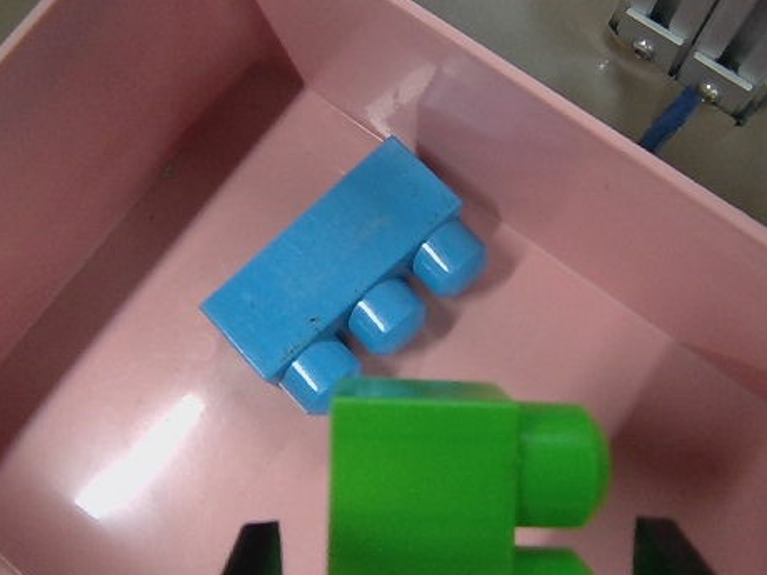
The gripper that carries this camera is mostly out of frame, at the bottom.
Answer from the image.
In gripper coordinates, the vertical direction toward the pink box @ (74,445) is down.
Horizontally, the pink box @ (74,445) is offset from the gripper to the left.
